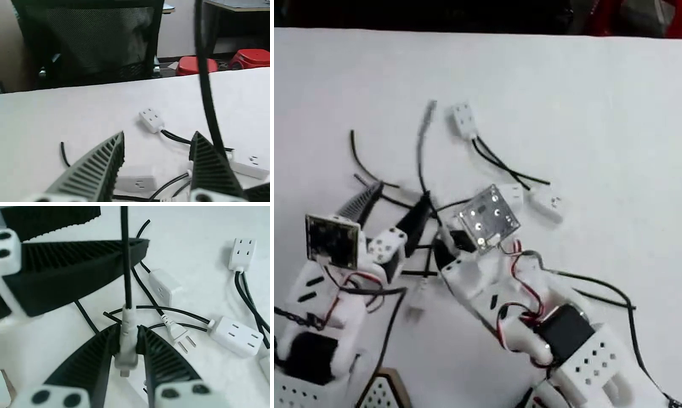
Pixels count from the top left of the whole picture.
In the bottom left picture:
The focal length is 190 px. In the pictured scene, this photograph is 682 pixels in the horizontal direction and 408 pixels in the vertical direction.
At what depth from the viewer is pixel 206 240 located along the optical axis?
30.9 cm

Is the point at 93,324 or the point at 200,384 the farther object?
the point at 93,324

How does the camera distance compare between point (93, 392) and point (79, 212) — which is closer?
point (93, 392)

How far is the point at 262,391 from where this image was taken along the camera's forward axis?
19.5 cm

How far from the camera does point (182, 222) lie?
332 millimetres

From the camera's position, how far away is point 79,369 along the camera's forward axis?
0.293 ft

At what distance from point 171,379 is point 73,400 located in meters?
0.041

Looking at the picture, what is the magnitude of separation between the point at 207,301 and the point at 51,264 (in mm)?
217

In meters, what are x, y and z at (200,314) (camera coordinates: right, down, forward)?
(0.078, 0.010, 0.242)

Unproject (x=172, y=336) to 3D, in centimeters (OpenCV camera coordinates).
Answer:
(3.9, 3.4, 22.4)

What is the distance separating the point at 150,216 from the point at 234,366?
278 millimetres

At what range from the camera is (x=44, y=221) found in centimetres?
10.9

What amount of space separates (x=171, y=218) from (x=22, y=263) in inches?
12.57

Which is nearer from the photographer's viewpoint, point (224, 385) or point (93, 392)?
point (93, 392)

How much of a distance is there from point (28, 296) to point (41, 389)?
3.6 cm

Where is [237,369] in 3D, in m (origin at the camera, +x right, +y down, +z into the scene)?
(0.107, 0.067, 0.207)

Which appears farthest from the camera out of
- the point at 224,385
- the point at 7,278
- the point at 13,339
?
the point at 13,339

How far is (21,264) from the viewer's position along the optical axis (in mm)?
71

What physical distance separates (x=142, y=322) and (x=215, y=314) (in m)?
0.093

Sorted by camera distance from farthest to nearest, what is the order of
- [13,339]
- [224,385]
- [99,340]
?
[13,339] > [224,385] > [99,340]

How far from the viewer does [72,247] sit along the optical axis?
0.082 m

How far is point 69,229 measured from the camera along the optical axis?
0.335m

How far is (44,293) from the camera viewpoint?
7.2 cm
